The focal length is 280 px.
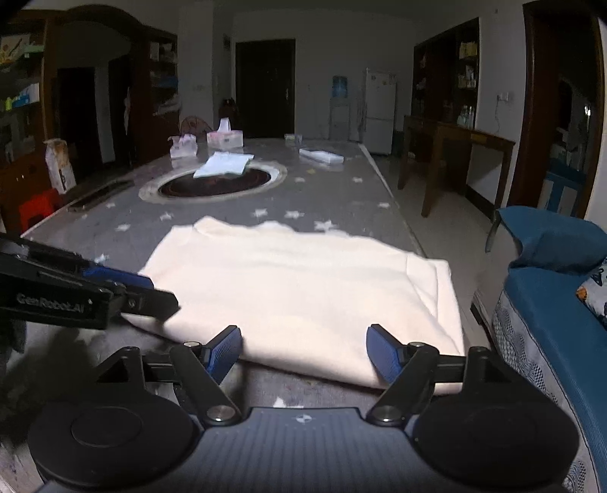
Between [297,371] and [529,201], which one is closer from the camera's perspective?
[297,371]

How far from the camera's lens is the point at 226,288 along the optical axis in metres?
0.204

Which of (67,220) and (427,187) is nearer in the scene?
(67,220)

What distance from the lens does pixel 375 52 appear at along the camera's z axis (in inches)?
145.77

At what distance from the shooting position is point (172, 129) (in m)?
3.601

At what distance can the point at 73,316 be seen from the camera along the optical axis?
3.55 inches

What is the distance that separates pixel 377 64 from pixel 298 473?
17.165 ft

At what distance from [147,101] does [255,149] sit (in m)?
3.418

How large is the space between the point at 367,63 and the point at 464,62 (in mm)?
1997

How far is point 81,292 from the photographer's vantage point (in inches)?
3.67

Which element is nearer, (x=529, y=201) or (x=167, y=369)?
(x=167, y=369)

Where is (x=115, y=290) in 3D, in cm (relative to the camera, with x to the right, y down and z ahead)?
(-9.6, 1.4, 12.1)

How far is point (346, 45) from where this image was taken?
369.2 cm

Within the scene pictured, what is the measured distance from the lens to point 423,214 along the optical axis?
7.044ft

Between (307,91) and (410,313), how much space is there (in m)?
5.027

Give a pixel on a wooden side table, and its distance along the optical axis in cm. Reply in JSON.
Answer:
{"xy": [434, 161], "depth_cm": 190.5}

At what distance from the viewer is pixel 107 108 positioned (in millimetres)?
3414

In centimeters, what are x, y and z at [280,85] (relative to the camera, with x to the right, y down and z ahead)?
(-39.4, -307.3, 418.4)
